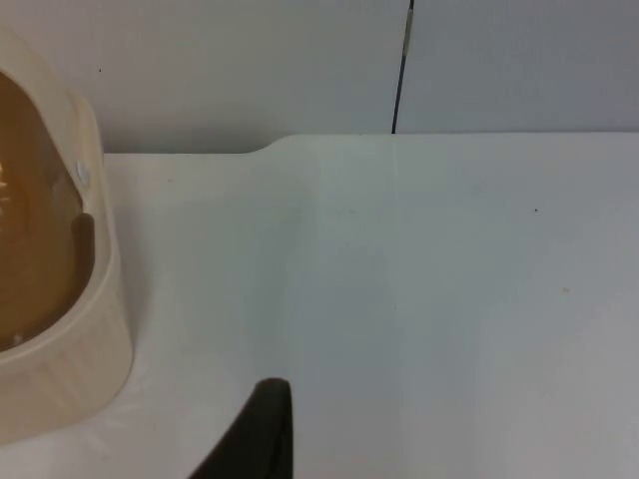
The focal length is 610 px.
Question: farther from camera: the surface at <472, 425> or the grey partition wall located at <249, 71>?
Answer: grey partition wall located at <249, 71>

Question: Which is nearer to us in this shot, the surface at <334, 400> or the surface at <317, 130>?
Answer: surface at <334, 400>

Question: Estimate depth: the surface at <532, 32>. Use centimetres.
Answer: 56.6

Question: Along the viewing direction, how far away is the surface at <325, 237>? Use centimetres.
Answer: 56.7

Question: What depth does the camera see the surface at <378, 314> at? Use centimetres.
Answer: 51.4

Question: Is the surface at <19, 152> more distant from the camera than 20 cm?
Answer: Yes.

